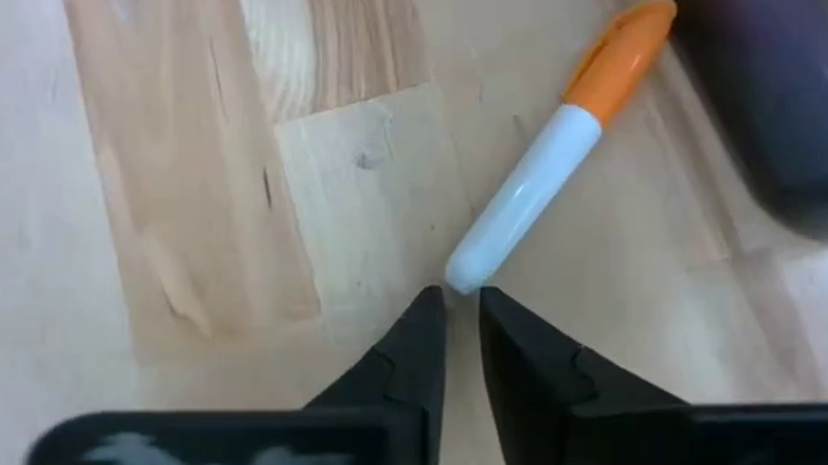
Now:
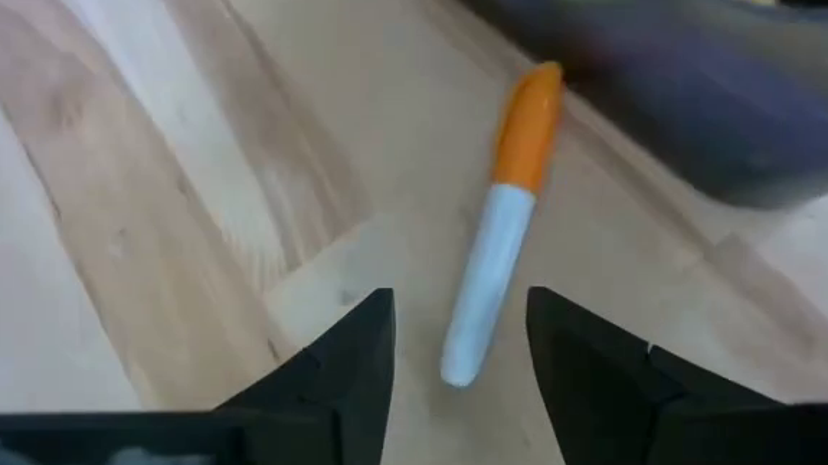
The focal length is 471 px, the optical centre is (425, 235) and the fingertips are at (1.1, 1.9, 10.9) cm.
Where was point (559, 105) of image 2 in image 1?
[655, 54]
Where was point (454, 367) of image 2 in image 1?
[460, 276]
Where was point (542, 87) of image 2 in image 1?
[649, 23]
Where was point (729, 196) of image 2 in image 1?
[786, 209]
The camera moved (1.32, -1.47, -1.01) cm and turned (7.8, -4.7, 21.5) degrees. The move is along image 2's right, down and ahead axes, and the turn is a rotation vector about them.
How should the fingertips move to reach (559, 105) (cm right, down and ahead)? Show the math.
Same point in image 1: (655, 54)
Lens distortion: small
With the camera's turn undone = (655, 54) rotated by (-7.8, 4.7, -21.5) degrees = (619, 42)
Parallax in y = 42 - 105 = -63 px
Pixels from centre = 42 - 235 = -193 px
Depth = (focal length * move down - pixels from centre * move ahead) / parallax = (471 * (-1.47) - (-193) * (-1.01)) / (-63) = (-692.37 - 194.93) / (-63) = -887.3 / (-63) = 14.1 cm
Right of the camera = (x - centre x) * depth / focal length = (559 - 425) * 14.1 / 471 = 4.0 cm
Down from the camera = (y - centre y) * depth / focal length = (105 - 235) * 14.1 / 471 = -3.9 cm
From the fingertips = (right, down, depth) - fingertips = (4.0, -3.9, 14.1) - (1.1, 1.9, 10.9) = (2.9, -5.8, 3.2) cm
Is that point where the fingertips would close? no
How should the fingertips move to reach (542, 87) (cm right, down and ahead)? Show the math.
Same point in image 1: (649, 23)
Lens distortion: small
With the camera's turn undone = (649, 23) rotated by (-7.8, 4.7, -21.5) degrees = (601, 18)
Parallax in y = 18 - 87 = -69 px
Pixels from centre = 18 - 235 = -217 px
Depth = (focal length * move down - pixels from centre * move ahead) / parallax = (471 * (-1.47) - (-217) * (-1.01)) / (-69) = (-692.37 - 219.17) / (-69) = -911.54 / (-69) = 13.2 cm
Right of the camera = (x - centre x) * depth / focal length = (542 - 425) * 13.2 / 471 = 3.3 cm
Down from the camera = (y - centre y) * depth / focal length = (87 - 235) * 13.2 / 471 = -4.1 cm
From the fingertips = (right, down, depth) - fingertips = (3.3, -4.1, 13.2) - (1.1, 1.9, 10.9) = (2.2, -6.0, 2.3) cm
Is that point where the fingertips would close? no
